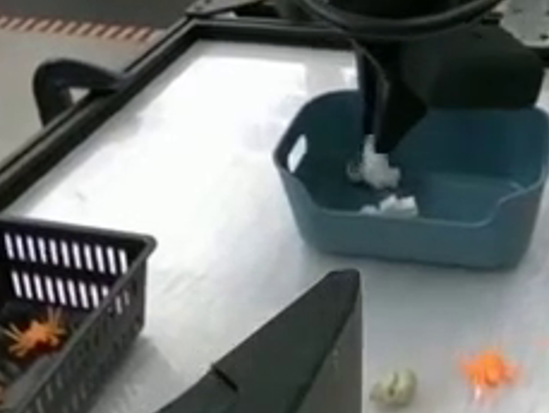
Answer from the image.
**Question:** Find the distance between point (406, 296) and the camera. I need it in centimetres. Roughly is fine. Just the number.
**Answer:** 42

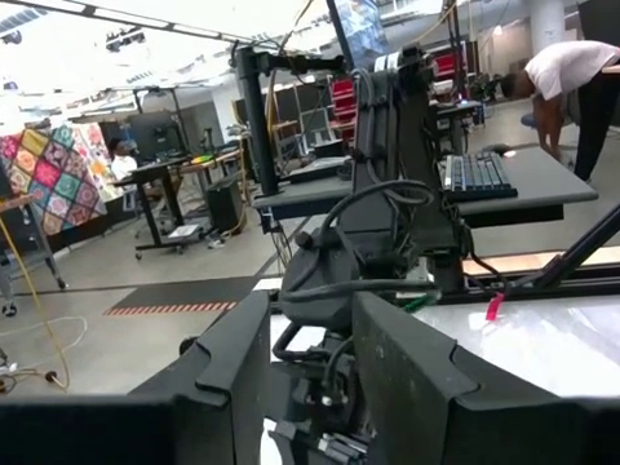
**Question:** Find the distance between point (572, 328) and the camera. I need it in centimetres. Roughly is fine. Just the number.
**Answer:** 58

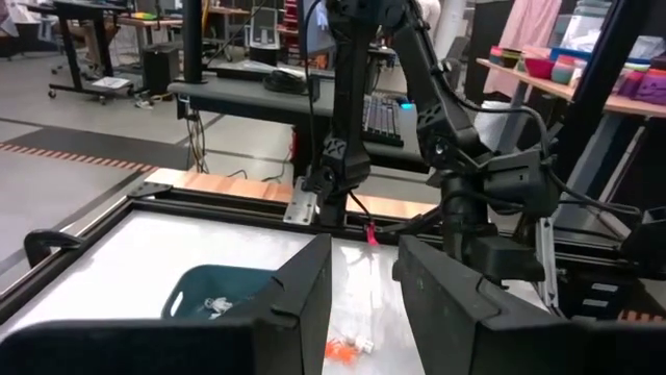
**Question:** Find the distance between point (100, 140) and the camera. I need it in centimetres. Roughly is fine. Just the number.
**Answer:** 282

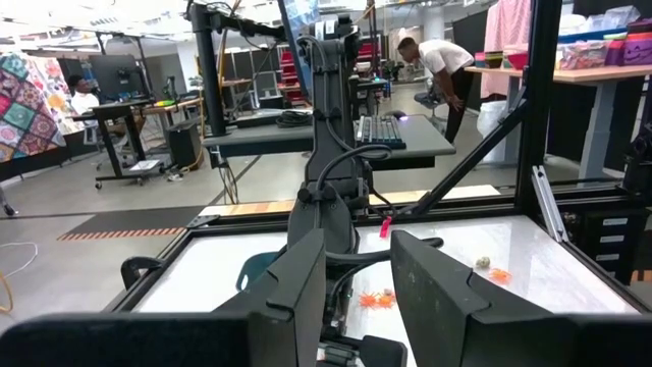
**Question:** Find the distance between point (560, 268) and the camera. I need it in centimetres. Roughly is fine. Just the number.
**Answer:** 51

